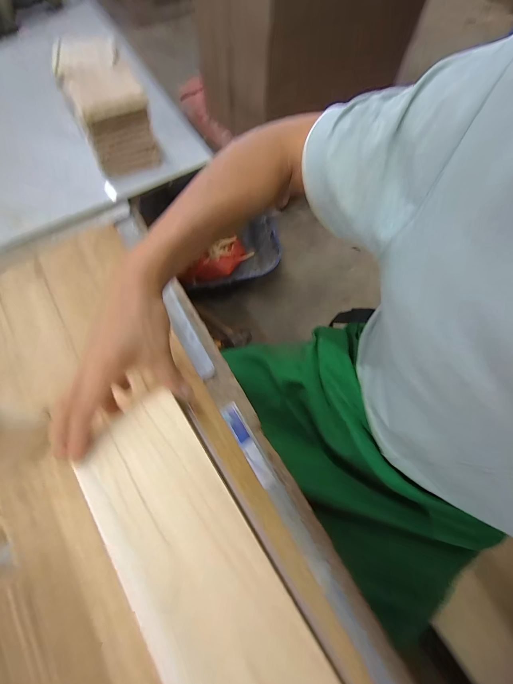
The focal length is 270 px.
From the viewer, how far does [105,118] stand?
38.4 centimetres

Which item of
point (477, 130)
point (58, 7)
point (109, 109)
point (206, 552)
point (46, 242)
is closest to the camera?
point (477, 130)

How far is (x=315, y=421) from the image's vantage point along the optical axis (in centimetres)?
39.0

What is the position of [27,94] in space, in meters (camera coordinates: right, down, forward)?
(-0.410, -0.442, 0.483)

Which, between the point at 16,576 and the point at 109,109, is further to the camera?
the point at 109,109

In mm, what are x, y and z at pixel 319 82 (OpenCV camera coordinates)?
(287, -1179, 1226)

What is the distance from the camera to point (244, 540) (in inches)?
8.22

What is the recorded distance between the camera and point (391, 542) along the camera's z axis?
1.196ft

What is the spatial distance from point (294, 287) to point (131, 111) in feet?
3.032

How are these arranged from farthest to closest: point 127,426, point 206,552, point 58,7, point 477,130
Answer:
point 58,7 > point 127,426 > point 206,552 > point 477,130

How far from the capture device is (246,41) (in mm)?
1032

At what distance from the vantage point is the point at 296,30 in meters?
0.990

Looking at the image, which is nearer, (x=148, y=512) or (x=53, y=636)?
(x=148, y=512)

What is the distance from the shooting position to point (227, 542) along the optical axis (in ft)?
0.684

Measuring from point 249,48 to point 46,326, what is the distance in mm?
1364

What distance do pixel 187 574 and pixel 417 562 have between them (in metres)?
0.333

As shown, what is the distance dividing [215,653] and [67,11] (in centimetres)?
114.9

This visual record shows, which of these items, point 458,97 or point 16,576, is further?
point 16,576

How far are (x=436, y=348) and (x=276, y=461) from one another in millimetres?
224

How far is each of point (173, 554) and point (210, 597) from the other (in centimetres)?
4.0

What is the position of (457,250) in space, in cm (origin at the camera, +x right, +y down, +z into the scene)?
(12.3, -5.6, 16.6)

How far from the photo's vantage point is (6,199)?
451 mm

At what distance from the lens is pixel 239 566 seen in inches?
7.99
